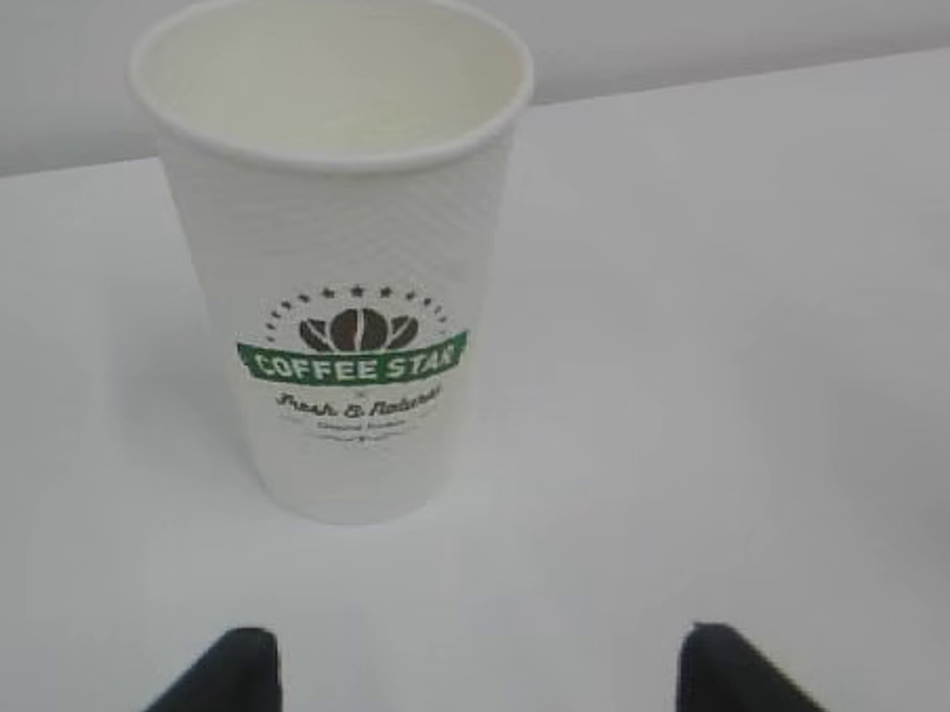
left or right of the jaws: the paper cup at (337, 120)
left
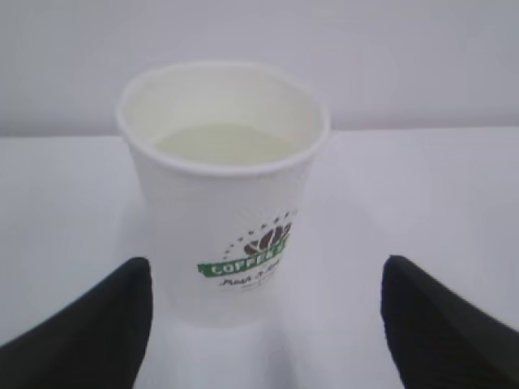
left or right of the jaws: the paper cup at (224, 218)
left
